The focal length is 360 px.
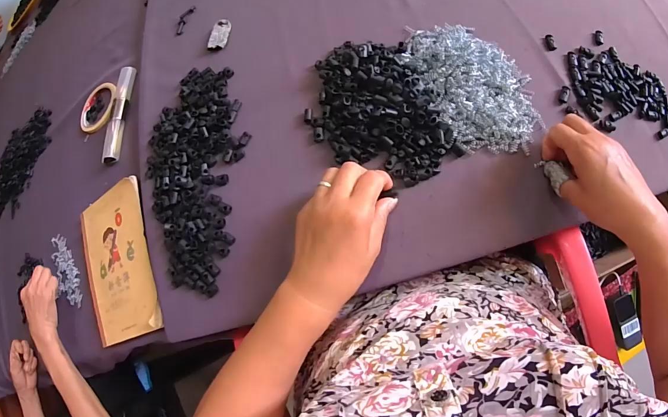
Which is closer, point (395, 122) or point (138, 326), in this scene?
point (395, 122)

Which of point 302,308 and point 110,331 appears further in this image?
point 110,331

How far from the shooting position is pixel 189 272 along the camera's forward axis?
0.387 meters

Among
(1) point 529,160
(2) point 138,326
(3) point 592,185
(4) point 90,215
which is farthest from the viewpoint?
(4) point 90,215

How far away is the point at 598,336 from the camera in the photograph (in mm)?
305

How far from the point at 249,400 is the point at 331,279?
5.04 inches

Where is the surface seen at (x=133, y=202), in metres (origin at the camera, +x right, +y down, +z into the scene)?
(-0.281, -0.014, 0.449)

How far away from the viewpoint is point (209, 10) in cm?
47.0

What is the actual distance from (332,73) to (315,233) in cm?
18.5

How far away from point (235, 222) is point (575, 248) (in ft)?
1.242

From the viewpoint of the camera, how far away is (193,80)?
0.440m

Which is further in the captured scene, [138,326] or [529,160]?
[138,326]

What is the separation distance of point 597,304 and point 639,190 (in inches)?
6.07

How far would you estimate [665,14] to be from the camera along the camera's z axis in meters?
0.314

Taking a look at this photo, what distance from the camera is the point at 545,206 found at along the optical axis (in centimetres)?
32.1

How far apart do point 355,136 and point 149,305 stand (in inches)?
12.85

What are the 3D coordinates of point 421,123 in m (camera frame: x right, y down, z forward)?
(0.084, -0.085, 0.343)

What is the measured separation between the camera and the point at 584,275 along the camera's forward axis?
323 mm

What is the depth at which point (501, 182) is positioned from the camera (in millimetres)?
332

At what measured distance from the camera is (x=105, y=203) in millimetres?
468

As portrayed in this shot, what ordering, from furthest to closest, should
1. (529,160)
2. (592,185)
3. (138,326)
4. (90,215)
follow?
(90,215), (138,326), (529,160), (592,185)

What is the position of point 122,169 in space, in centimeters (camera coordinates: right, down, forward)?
(-32.4, -6.5, 48.1)

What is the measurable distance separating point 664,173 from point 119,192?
0.716 metres
